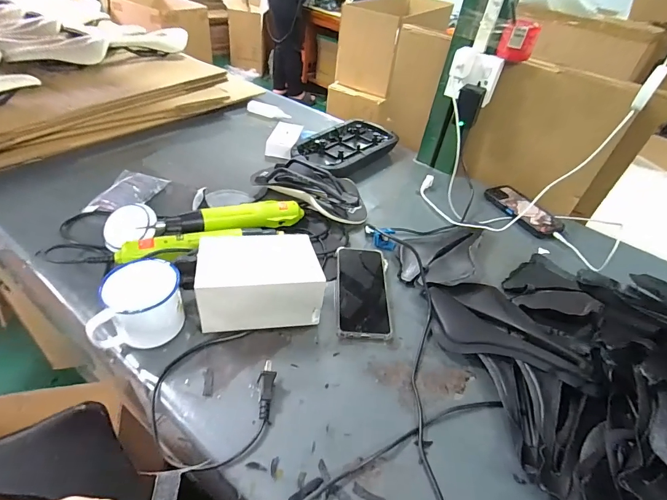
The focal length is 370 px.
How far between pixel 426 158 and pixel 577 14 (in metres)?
1.86

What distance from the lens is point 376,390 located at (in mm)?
464

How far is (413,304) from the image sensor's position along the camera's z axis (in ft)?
1.94

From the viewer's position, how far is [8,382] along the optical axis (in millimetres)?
1182

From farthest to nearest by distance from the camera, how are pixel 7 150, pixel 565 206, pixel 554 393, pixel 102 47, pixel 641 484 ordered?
pixel 102 47 > pixel 565 206 > pixel 7 150 > pixel 554 393 > pixel 641 484

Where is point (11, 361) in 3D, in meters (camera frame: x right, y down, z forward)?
(-1.073, 0.373, 1.232)

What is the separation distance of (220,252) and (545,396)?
44.3 centimetres

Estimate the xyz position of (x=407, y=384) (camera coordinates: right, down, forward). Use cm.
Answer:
(9.5, 17.3, 47.3)

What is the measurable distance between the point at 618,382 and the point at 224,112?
101.2 cm

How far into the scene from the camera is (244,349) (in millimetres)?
485

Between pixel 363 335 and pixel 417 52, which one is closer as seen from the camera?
pixel 363 335

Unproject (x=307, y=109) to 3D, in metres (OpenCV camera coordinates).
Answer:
(-0.078, -0.427, 1.120)

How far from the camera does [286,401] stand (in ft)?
1.44

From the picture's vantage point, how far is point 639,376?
0.40 m

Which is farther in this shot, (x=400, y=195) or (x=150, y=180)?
(x=400, y=195)

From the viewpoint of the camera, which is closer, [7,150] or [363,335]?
[363,335]

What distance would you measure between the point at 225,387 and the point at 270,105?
0.82 metres

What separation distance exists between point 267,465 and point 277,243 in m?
0.26

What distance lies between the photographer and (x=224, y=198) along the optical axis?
2.254ft

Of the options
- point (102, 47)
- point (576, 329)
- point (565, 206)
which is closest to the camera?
point (576, 329)

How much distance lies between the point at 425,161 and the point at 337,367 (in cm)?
62.8

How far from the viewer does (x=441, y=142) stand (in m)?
0.89

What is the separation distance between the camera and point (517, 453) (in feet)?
1.40
